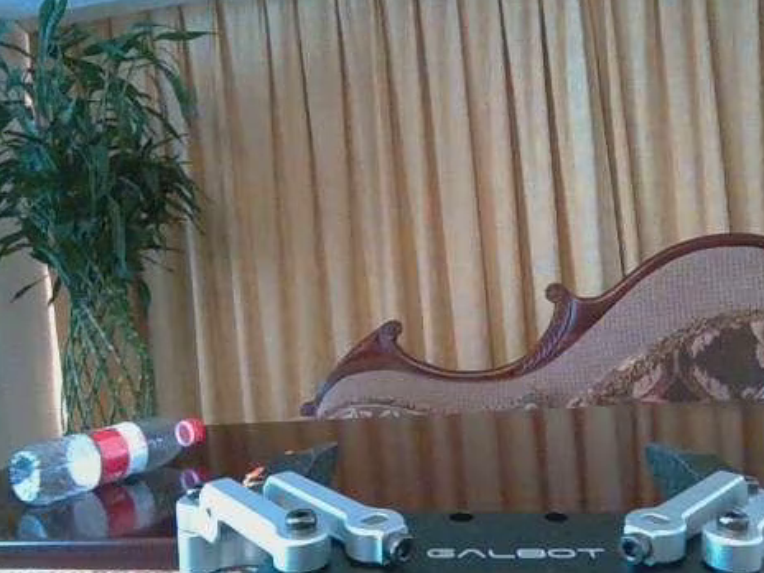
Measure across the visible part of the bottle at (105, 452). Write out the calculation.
Real size ≈ 5.8 cm
Edge pixels: (99, 428), (113, 481)
Size in pixels = sqrt((113 - 99)^2 + (481 - 428)^2) = 55 px
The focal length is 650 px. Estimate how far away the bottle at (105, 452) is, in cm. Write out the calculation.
Distance from the camera = focal length * real size / size in pixels = 650 * 5.8 / 55 = 68.5 cm
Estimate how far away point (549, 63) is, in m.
2.538
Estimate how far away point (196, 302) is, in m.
2.876
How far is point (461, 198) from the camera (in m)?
2.637
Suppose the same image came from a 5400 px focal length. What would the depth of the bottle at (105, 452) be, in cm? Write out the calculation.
Distance from the camera = focal length * real size / size in pixels = 5400 * 5.8 / 55 = 569.5 cm
